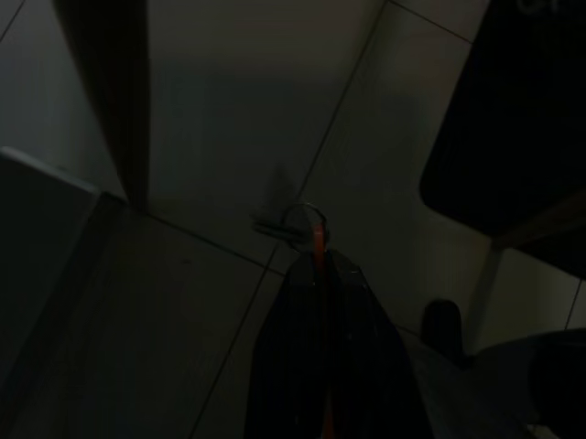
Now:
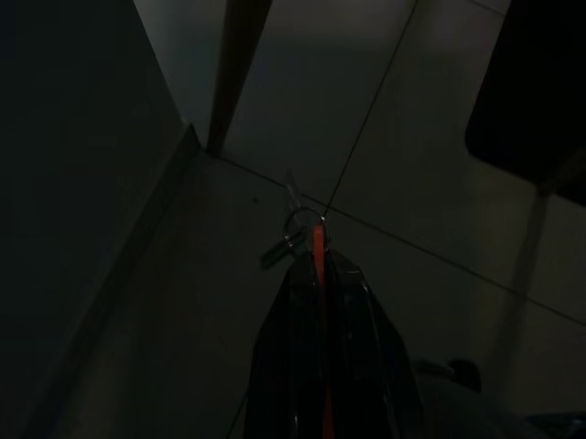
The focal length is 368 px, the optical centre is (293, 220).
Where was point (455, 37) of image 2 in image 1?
[416, 66]
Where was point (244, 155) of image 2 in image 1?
[173, 212]
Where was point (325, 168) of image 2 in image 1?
[263, 225]
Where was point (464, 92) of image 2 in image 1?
[422, 132]
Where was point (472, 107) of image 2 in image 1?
[429, 150]
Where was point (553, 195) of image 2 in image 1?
[508, 249]
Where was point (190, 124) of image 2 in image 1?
[104, 192]
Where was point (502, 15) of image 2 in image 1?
[470, 40]
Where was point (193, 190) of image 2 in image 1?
[117, 252]
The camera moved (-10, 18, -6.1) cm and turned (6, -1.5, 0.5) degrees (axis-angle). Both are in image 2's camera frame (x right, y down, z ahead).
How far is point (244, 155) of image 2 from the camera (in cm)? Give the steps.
Same point in image 1: (173, 212)
Lens distortion: small
With the camera's turn undone = (173, 212) rotated by (-6, 1.5, -0.5) degrees = (183, 252)
Shift in y = 252 - 155 = 97 px
Pixels from centre = 252 - 220 = 32 px
Depth = (focal length * move down - pixels from centre * move ahead) / shift = (368 * 18 - 32 * (-6.1)) / 97 = (6624 - (-195.2)) / 97 = 6819.2 / 97 = 70.3 cm
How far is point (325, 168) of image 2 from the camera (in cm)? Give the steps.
Same point in image 1: (263, 225)
Lens distortion: small
With the camera's turn undone = (263, 225) rotated by (-6, 1.5, -0.5) degrees = (273, 264)
Shift in y = 264 - 168 = 96 px
Pixels from centre = 264 - 220 = 44 px
Depth = (focal length * move down - pixels from centre * move ahead) / shift = (368 * 18 - 44 * (-6.1)) / 96 = (6624 - (-268.4)) / 96 = 6892.4 / 96 = 71.8 cm
